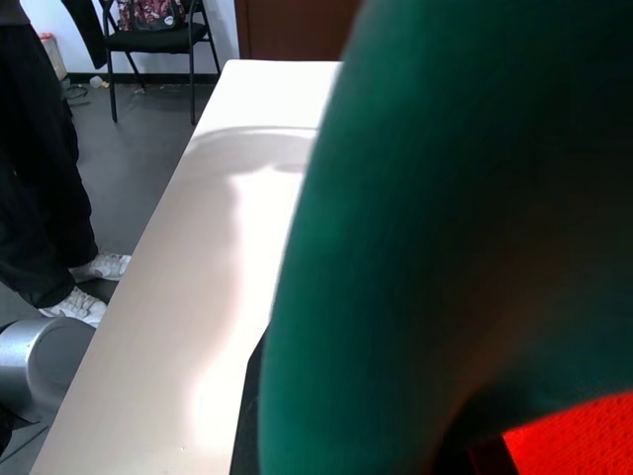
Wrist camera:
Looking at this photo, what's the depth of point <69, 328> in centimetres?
The depth is 39 cm.
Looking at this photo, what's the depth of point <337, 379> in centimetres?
The depth is 6 cm.
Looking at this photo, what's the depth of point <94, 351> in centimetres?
The depth is 25 cm.
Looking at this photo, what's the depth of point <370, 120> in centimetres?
The depth is 6 cm.
